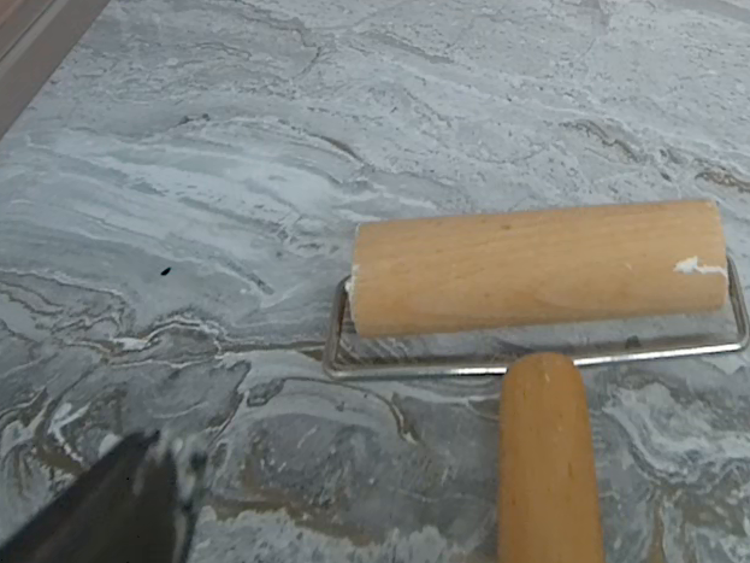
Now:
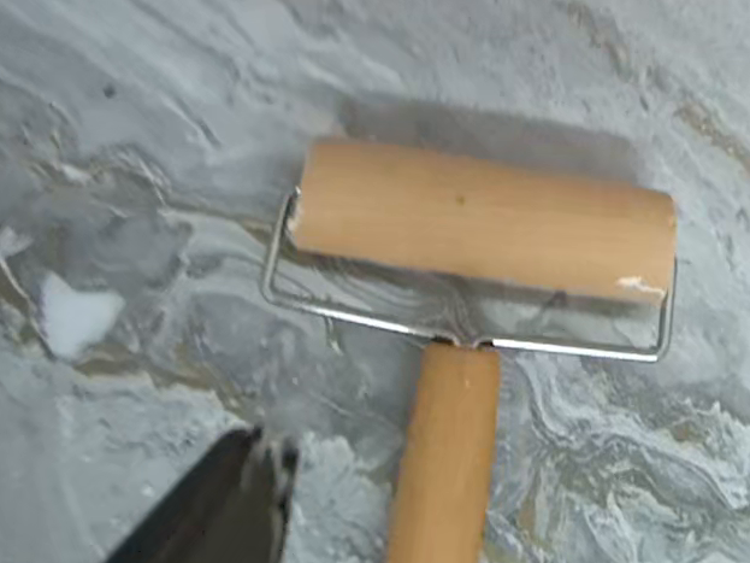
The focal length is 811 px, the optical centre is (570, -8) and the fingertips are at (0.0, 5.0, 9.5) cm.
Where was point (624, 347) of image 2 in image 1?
[705, 342]
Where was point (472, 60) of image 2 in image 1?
[499, 178]
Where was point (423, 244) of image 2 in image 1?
[476, 274]
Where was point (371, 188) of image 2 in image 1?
[418, 235]
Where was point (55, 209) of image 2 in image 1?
[113, 376]
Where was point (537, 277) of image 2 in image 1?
[596, 291]
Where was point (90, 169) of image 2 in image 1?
[148, 336]
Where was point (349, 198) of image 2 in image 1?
[398, 247]
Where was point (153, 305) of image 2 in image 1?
[214, 440]
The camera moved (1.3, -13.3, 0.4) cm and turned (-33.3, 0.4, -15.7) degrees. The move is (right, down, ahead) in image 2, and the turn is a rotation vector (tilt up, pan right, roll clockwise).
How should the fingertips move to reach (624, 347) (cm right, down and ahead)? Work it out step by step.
Match in image 1: (705, 342)
Lens distortion: small
With the camera's turn undone = (705, 342) rotated by (33.3, -0.4, 15.7) degrees = (660, -124)
Parallax in y = -124 - 347 = -471 px
Pixels from centre = -124 - (-8) = -116 px
Depth = (focal length * move down - pixels from centre * move ahead) / parallax = (811 * (-13.3) - (-116) * 0.4) / (-471) = (-10786.3 - (-46.4)) / (-471) = -10739.9 / (-471) = 22.8 cm
Right of the camera ≈ 1.5 cm
Down from the camera ≈ 9.4 cm
Offset = (right, down, depth) - fingertips = (1.5, 9.4, 22.8) - (0.0, 5.0, 9.5) = (1.5, 4.4, 13.3) cm
Would the fingertips close on that exact spot? no
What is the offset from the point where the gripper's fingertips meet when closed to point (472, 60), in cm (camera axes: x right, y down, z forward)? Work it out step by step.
Match in image 1: (499, 178)
Lens distortion: small
With the camera's turn undone = (499, 178) rotated by (33.3, -0.4, 15.7) degrees = (508, -332)
Parallax in y = -332 - 60 = -392 px
Pixels from centre = -332 - (-8) = -324 px
Depth = (focal length * move down - pixels from centre * move ahead) / parallax = (811 * (-13.3) - (-324) * 0.4) / (-392) = (-10786.3 - (-129.6)) / (-392) = -10656.7 / (-392) = 27.2 cm
Right of the camera = (x - centre x) * depth / focal length = (472 - 570) * 27.2 / 811 = -3.3 cm
Down from the camera = (y - centre y) * depth / focal length = (60 - (-8)) * 27.2 / 811 = 2.3 cm
Offset = (right, down, depth) - fingertips = (-3.3, 2.3, 27.2) - (0.0, 5.0, 9.5) = (-3.3, -2.7, 17.7) cm
Would the fingertips close on that exact spot? no
